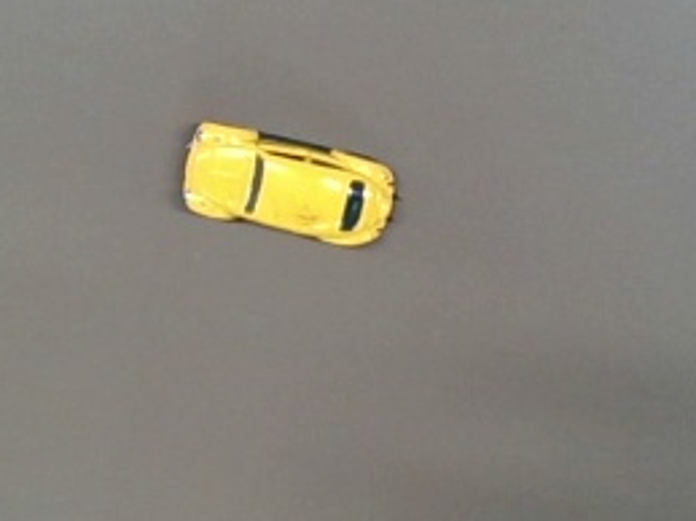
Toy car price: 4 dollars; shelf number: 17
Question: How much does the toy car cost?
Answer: The toy car costs 4 dollars.

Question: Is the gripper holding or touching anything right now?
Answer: No gripper is visible in the photo, and nothing is seen being held or touched.

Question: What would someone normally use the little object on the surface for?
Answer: It is a toy car, normally used for playing or for display in a collection.

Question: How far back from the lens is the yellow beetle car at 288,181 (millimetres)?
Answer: 506 mm

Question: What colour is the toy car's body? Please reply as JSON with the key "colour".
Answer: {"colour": "yellow"}

